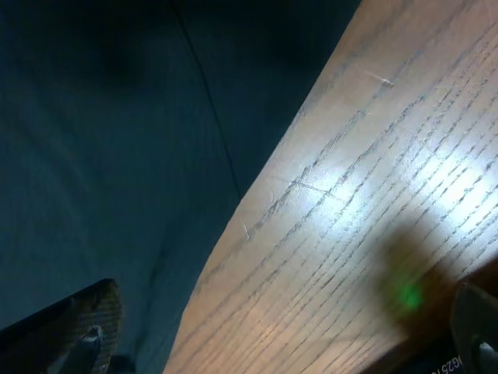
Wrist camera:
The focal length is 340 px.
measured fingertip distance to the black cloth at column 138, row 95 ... 11.9 centimeters
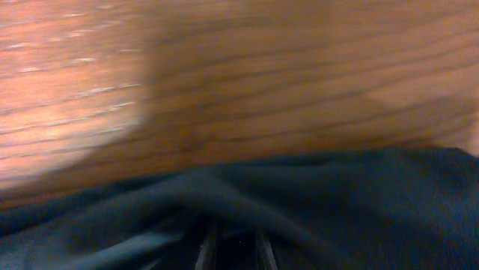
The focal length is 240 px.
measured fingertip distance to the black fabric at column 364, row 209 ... 5.2 centimeters
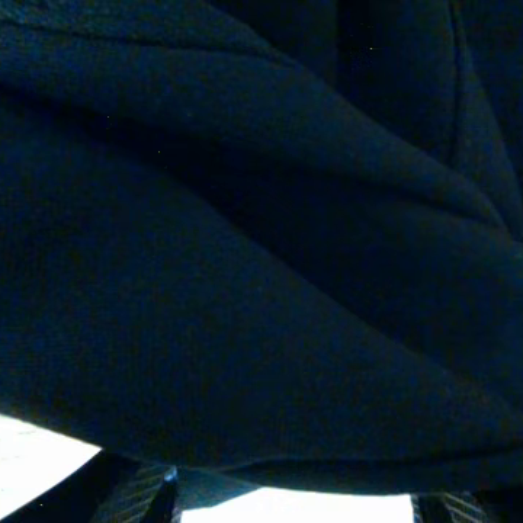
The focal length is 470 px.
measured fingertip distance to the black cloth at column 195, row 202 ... 5.2 centimeters
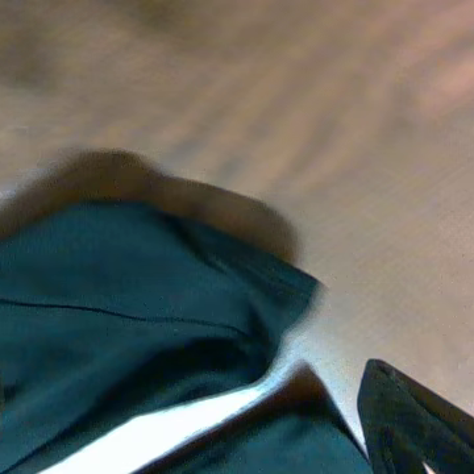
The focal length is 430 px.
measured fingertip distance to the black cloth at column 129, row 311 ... 10.7 centimeters
